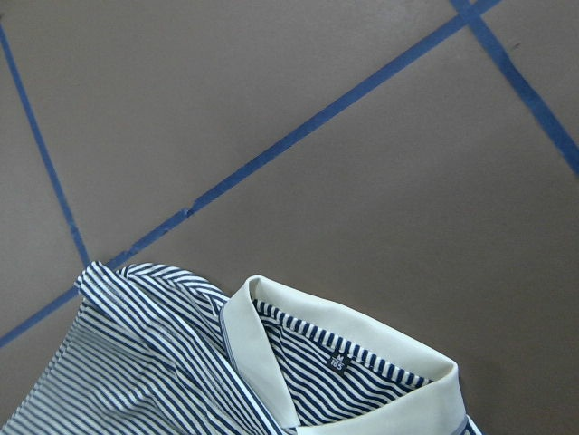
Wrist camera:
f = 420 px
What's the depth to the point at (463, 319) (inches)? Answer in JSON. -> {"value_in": 10.9}
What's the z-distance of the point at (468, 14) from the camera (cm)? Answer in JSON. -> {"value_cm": 29.0}
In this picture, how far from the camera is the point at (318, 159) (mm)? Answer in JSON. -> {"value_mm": 325}
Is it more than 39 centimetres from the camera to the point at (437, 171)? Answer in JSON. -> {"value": false}
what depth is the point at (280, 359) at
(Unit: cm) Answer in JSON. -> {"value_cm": 29.9}
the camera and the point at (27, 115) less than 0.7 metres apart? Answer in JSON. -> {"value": true}
